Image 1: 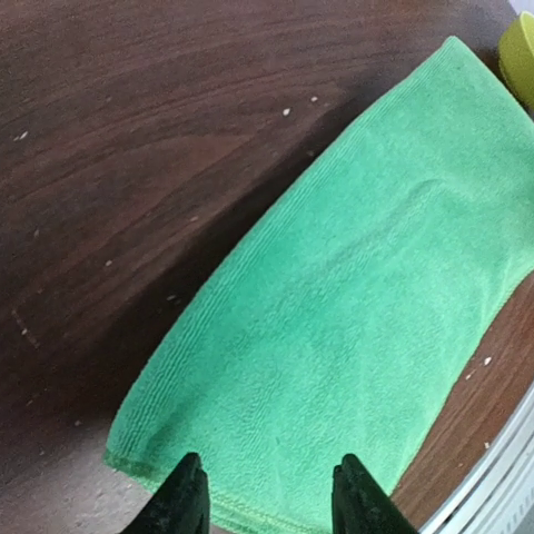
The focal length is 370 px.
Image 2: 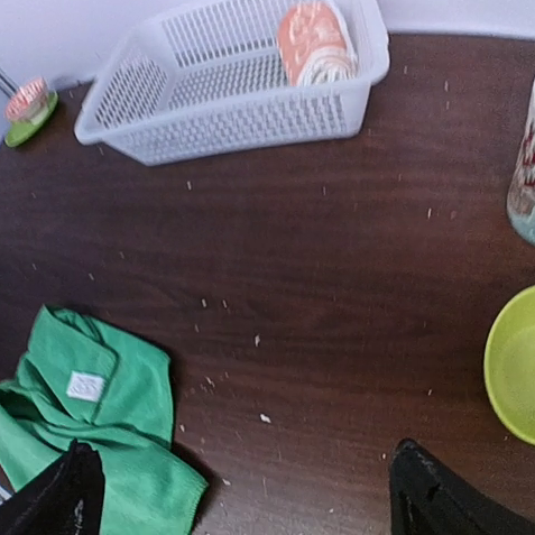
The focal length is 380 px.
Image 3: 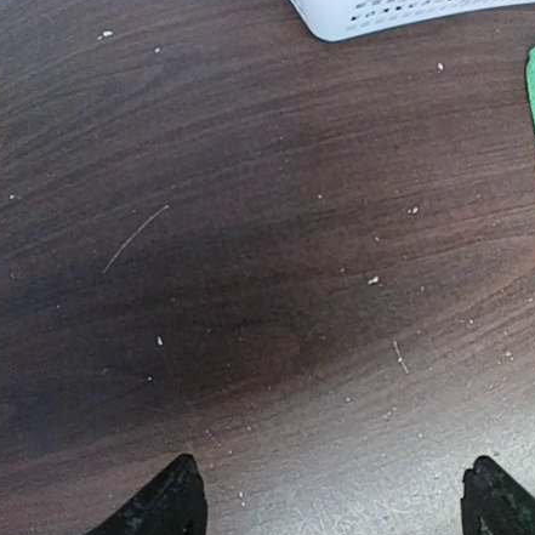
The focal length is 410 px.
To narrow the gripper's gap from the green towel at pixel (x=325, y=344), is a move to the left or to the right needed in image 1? right
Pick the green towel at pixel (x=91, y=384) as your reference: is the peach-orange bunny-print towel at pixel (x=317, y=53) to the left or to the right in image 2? right
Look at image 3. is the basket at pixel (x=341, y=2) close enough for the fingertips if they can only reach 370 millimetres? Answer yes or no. yes
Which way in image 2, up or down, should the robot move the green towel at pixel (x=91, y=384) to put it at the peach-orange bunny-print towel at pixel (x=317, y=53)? up
